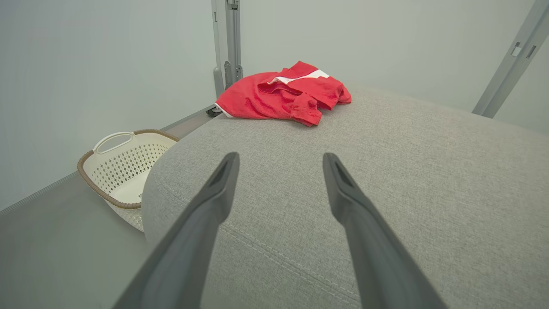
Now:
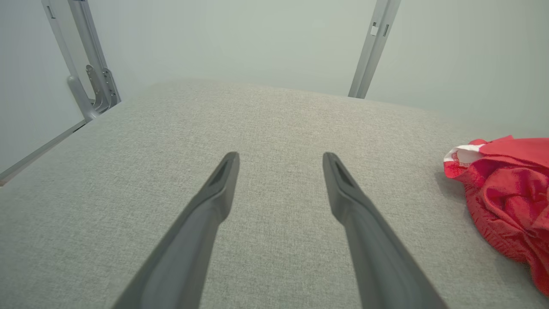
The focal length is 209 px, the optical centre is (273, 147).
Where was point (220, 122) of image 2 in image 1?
[357, 112]
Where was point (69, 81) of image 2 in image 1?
[215, 71]
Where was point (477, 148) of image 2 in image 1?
out of view
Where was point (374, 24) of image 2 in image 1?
[517, 44]
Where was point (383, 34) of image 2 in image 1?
[526, 56]
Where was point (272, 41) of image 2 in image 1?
[394, 53]
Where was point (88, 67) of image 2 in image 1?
[226, 62]
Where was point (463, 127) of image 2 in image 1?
out of view
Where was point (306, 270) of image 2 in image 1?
[451, 239]
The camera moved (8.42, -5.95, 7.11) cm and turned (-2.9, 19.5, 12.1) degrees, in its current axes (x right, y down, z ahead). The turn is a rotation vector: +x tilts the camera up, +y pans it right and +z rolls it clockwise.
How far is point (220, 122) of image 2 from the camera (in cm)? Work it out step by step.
Same point in image 1: (357, 112)
Lens distortion: small
With the camera's turn undone = (357, 112) rotated by (2.9, -19.5, -12.1) degrees = (273, 95)
Parallax in x = 273 − 220 = 53 px
Pixels from centre = 273 − 273 = 0 px
Depth = (focal length × move right − pixels from centre × move ahead) ÷ parallax = (209 × 8.42 − 0 × 7.11) ÷ 53 = (1759.78 − 0) ÷ 53 = 1759.78 ÷ 53 = 33.2 cm
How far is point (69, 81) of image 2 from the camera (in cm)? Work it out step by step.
Same point in image 1: (215, 71)
Lens distortion: too large to triangulate
Estimated depth ≈ 69.6 cm
